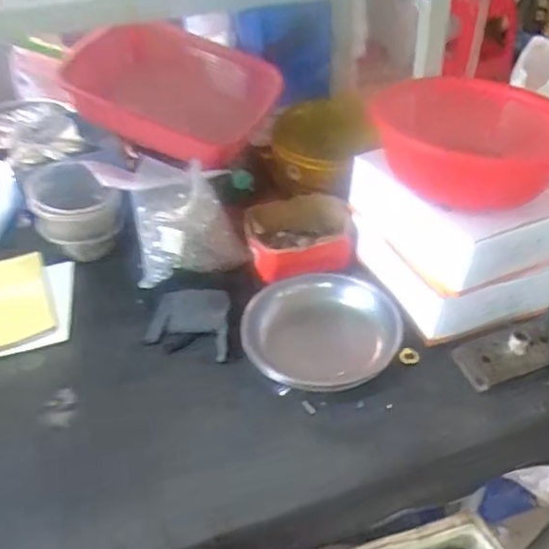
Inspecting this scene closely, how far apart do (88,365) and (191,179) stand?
30.8 centimetres

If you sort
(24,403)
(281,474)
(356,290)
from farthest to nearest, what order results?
(356,290) → (24,403) → (281,474)

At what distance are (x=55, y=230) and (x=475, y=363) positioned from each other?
0.63 metres

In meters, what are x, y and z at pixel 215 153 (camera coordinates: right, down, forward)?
(-0.100, -0.206, 1.007)

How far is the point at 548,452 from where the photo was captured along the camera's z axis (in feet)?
2.48

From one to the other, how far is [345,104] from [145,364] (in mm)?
648

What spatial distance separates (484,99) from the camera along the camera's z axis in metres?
0.87

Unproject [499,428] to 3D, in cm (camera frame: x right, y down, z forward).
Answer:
(27.2, 18.6, 69.8)

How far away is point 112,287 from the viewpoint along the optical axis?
2.985 ft

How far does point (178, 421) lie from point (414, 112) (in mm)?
564

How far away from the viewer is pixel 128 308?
35.15 inches

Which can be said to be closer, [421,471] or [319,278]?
[421,471]

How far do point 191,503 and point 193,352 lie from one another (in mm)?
215

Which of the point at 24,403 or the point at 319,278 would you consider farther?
the point at 319,278

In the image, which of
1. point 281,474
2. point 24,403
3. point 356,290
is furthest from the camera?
point 356,290

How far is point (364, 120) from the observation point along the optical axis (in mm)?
1181

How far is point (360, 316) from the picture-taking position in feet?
2.63

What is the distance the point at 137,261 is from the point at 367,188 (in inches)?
14.19

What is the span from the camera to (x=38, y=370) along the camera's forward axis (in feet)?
2.64

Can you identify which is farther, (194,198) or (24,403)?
(194,198)

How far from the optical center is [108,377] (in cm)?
79.5

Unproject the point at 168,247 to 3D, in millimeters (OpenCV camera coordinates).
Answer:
(-153, -39, 862)

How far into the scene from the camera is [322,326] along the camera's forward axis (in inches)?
31.67
